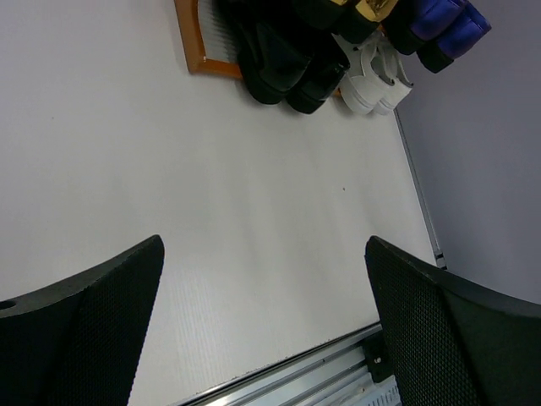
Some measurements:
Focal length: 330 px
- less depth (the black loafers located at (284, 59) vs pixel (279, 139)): The black loafers located at (284, 59).
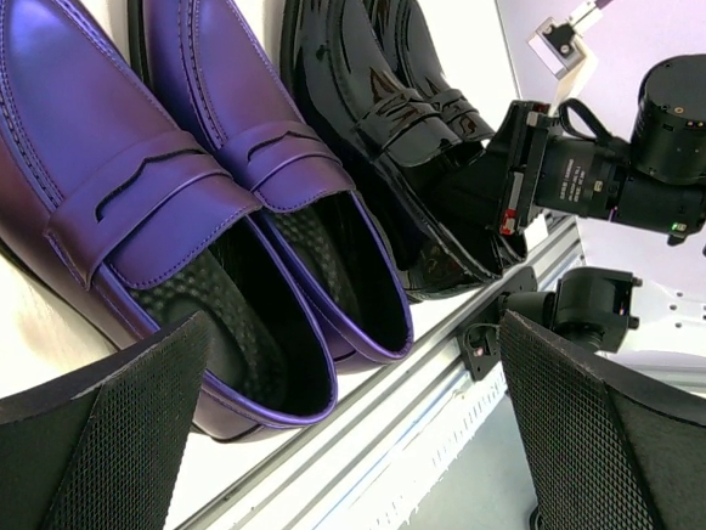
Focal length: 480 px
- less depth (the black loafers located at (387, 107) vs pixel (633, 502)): Pixel (633, 502).
